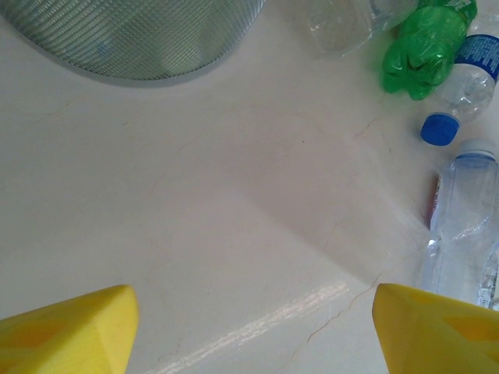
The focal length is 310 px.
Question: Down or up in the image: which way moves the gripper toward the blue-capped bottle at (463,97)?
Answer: up

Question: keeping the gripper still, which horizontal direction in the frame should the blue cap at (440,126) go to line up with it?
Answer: left

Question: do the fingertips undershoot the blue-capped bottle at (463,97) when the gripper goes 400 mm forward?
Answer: no

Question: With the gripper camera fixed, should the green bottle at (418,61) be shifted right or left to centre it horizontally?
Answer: left

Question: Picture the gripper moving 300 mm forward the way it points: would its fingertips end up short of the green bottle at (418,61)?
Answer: no

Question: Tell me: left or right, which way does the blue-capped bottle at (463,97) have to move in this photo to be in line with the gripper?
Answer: left

